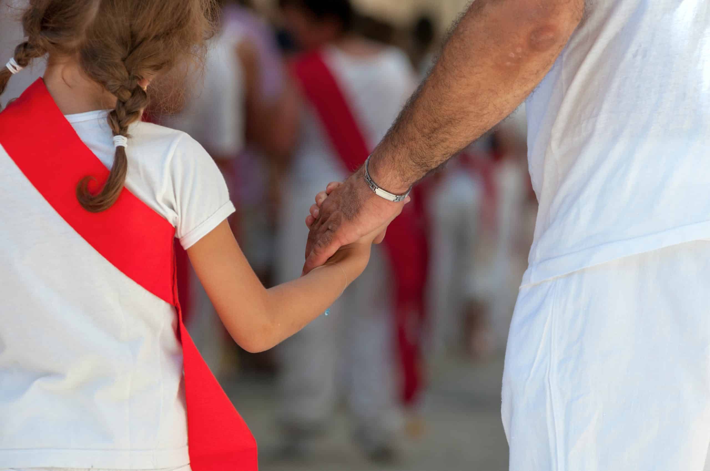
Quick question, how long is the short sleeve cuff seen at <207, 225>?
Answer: 11 cm
